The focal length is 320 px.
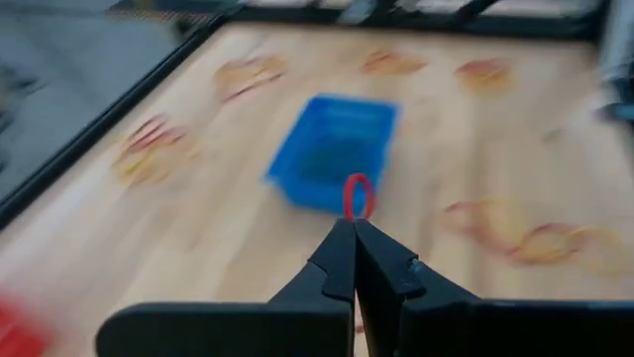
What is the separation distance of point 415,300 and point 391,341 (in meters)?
0.01

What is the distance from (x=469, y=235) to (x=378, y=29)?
1.585 ft

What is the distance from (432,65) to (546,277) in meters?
0.38

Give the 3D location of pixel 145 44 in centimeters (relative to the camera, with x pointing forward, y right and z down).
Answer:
(264.9, -145.3, -114.5)

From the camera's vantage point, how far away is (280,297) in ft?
0.19

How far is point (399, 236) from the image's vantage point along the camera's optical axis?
1.130 ft

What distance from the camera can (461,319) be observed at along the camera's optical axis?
37mm

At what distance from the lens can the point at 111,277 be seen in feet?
1.11

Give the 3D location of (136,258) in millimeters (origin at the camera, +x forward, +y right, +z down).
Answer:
(353, -203, 85)

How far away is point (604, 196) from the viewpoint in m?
0.35

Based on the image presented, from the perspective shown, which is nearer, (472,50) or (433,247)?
(433,247)

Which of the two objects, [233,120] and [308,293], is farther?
[233,120]

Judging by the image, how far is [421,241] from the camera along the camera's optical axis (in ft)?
1.11

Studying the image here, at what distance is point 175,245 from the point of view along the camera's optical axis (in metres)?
0.36

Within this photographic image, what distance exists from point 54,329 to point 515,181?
0.51 m

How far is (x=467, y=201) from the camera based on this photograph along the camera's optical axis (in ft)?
1.20

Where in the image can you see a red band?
(358, 195)

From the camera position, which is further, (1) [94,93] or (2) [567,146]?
(1) [94,93]
